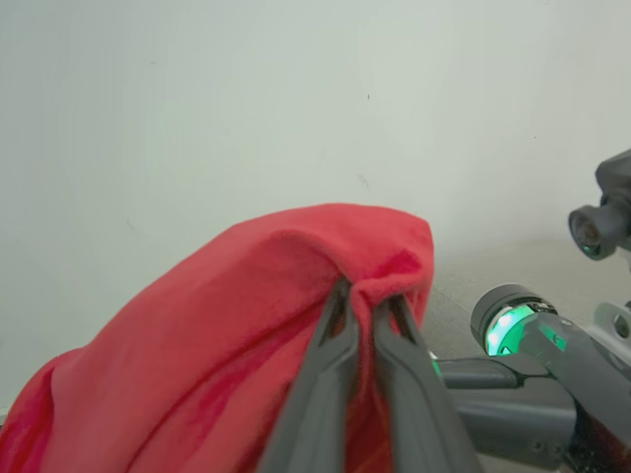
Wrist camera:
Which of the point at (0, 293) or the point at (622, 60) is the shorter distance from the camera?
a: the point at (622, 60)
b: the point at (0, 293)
b
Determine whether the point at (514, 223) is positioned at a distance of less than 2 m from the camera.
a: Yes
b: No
a
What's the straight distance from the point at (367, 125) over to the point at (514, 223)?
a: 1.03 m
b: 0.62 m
b
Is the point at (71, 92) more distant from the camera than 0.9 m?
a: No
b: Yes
a
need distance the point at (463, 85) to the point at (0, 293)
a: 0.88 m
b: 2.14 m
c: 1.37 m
a
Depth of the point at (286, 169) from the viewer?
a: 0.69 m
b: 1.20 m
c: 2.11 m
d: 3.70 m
a
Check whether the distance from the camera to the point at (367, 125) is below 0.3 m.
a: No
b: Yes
a
